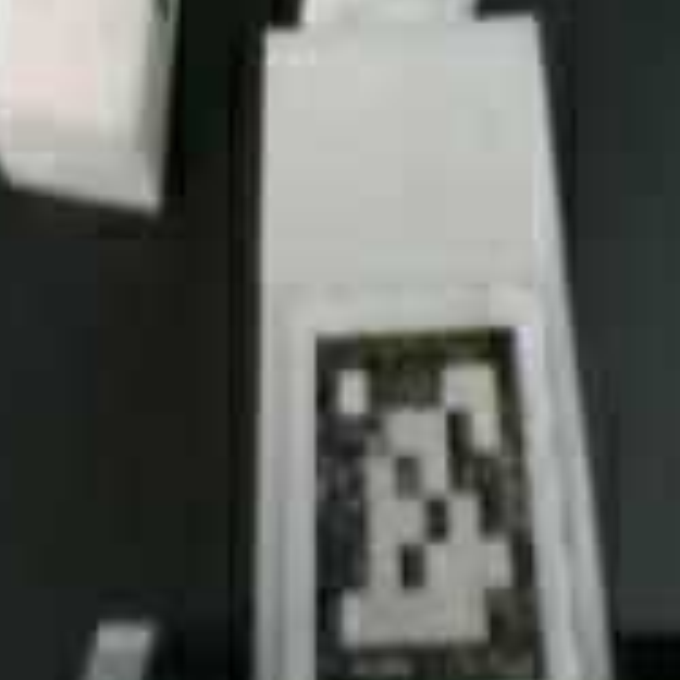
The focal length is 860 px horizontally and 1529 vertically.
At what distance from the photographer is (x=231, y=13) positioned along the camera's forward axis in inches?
7.09

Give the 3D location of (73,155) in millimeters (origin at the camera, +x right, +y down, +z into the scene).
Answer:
(-47, -19, 154)

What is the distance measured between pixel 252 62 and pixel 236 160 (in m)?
0.013

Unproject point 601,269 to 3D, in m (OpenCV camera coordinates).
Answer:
(0.054, -0.008, 0.177)

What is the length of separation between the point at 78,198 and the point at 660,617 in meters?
0.122

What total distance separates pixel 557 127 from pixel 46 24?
0.103 meters

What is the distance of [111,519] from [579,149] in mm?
104

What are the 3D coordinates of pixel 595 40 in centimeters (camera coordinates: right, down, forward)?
(5.6, -3.7, 18.5)

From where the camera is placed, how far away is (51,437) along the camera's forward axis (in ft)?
0.537

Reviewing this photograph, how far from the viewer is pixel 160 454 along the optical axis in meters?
0.165

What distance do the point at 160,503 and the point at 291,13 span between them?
0.063 metres

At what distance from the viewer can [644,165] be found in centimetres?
18.2

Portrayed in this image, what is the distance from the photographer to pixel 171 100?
176 millimetres

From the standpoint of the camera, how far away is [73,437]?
0.538ft

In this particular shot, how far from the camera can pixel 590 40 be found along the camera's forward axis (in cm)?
18.5

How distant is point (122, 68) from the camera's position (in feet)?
0.479

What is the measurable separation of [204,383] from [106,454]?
0.063 ft

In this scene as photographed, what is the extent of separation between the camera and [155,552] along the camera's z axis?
16.2 cm
